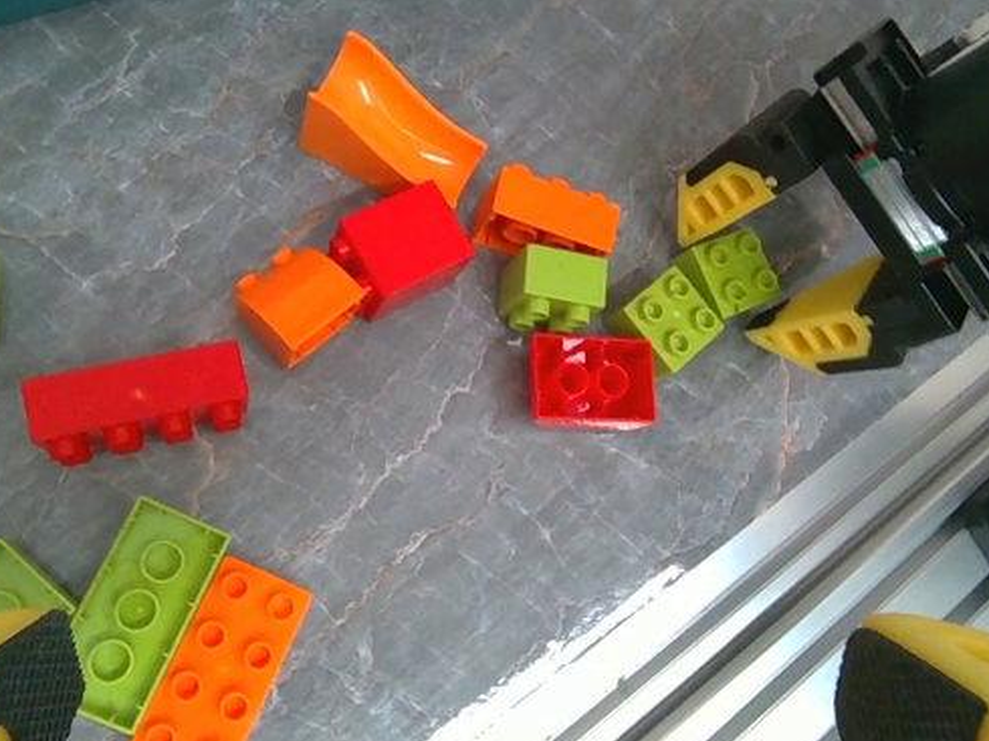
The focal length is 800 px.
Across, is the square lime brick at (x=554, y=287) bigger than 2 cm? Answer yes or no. yes
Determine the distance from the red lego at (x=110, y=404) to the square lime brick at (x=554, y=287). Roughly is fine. ~15 cm
